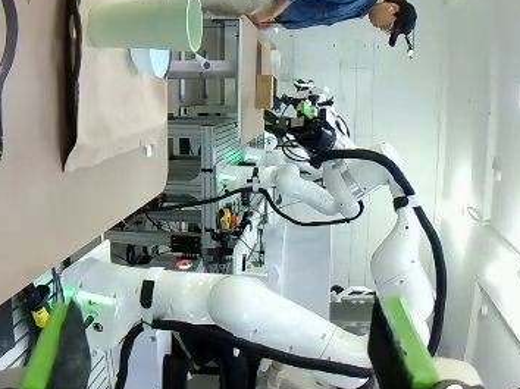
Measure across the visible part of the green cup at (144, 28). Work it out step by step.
Actual size: about 6.8 cm
Edge pixels: (144, 0), (144, 47)
Size in the image = 47 - 0 = 47 px
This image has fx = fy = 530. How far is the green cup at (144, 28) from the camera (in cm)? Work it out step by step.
Depth = focal length * actual size / size in the image = 530 * 6.8 / 47 = 76.7 cm
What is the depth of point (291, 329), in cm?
96.8
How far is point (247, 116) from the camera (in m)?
2.482
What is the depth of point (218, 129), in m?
2.565
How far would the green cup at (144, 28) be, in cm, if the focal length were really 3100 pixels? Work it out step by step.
Depth = focal length * actual size / size in the image = 3100 * 6.8 / 47 = 448.5 cm
